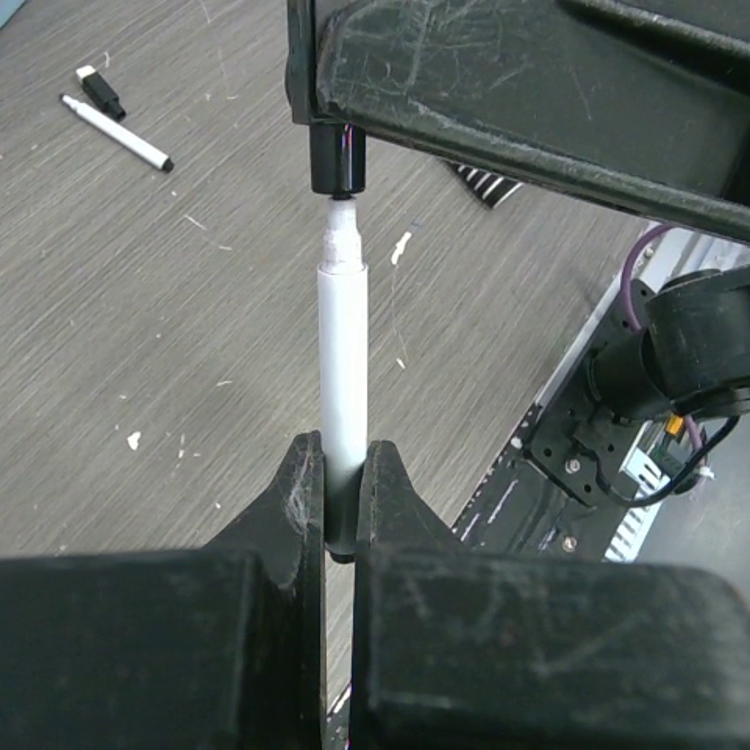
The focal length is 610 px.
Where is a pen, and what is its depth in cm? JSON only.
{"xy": [155, 157], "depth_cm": 40.9}
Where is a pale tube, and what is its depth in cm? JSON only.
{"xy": [342, 288], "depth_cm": 10.4}
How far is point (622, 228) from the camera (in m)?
0.541
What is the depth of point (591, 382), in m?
0.462
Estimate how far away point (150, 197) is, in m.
0.408
